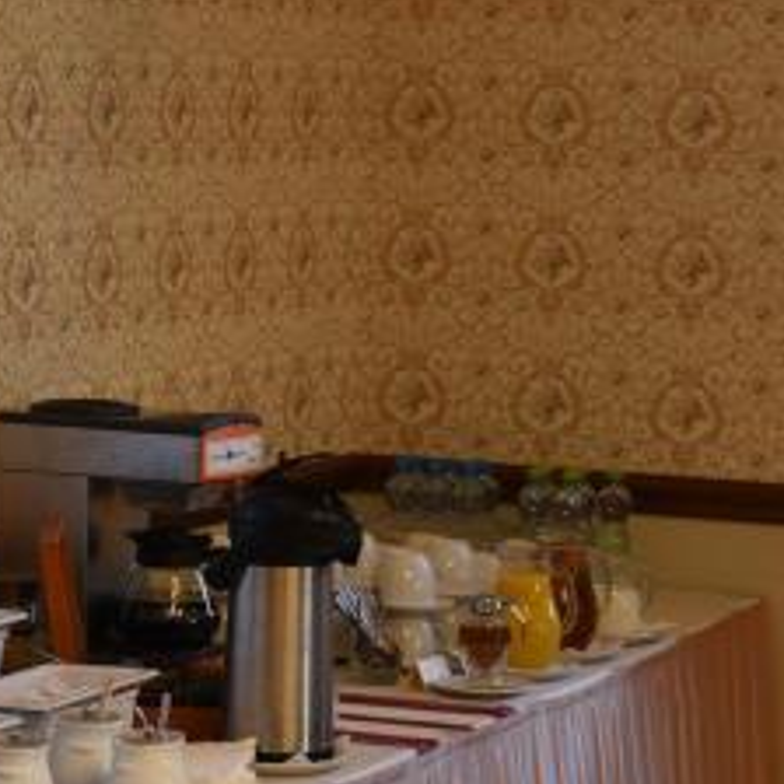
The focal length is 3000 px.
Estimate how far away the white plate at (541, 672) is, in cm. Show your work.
Edge pixels: (514, 675), (574, 670)
Physical size ~ 8.9 cm
Size in pixels = sqrt((574 - 514)**2 + (675 - 670)**2) = 60 px
Depth = focal length * physical size / size in pixels = 3000 * 8.9 / 60 = 445.0 cm
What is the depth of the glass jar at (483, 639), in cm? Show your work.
Edge pixels: (484, 594), (484, 682)
Physical size ~ 12.6 cm
Size in pixels = 682 - 594 = 88 px
Depth = focal length * physical size / size in pixels = 3000 * 12.6 / 88 = 429.5 cm
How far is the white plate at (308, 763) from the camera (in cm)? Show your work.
Edge pixels: (256, 772), (350, 747)
Physical size ~ 12.0 cm
Size in pixels = sqrt((350 - 256)**2 + (772 - 747)**2) = 97 px
Depth = focal length * physical size / size in pixels = 3000 * 12.0 / 97 = 371.1 cm
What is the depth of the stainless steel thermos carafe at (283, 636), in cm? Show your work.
Edge pixels: (303, 483), (268, 764)
Physical size ~ 35.3 cm
Size in pixels = sqrt((303 - 268)**2 + (764 - 483)**2) = 283 px
Depth = focal length * physical size / size in pixels = 3000 * 35.3 / 283 = 374.2 cm
